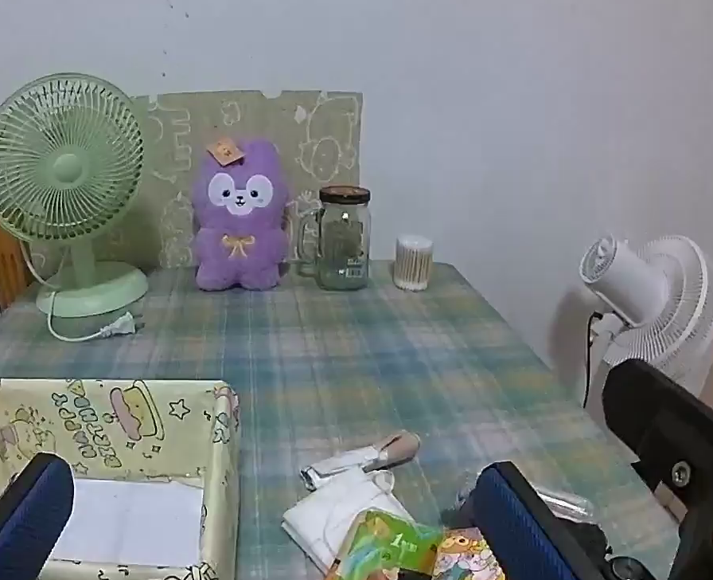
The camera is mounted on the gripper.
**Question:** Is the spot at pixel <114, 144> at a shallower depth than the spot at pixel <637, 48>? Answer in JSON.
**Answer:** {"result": true}

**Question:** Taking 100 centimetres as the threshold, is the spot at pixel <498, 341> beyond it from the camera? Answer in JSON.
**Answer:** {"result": false}

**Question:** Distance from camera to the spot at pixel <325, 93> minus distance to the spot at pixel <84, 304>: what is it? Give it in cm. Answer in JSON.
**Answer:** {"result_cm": 12.3}

